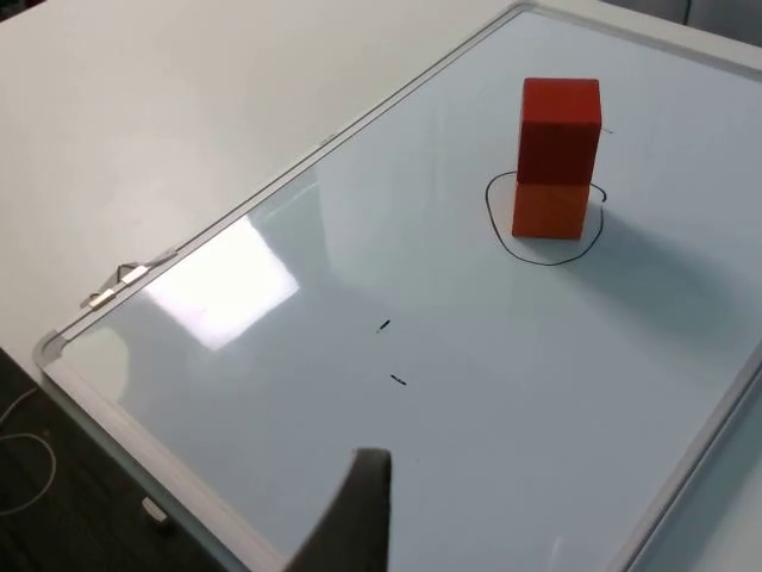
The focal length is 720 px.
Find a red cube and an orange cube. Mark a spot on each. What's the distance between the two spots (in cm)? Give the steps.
Red cube: at (560, 130), depth ~ 46.1 cm
Orange cube: at (550, 209), depth ~ 50.8 cm
Difference in the image plane ~ 4.4 cm
Depth difference = 50.8 - 46.1 = 4.7 cm
Straight-line distance = sqrt(difference in the image plane**2 + depth difference**2) = sqrt(4.4**2 + 4.7**2) = 6.4 cm
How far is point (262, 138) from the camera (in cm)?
66.0
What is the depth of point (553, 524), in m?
0.394
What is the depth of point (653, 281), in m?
0.500
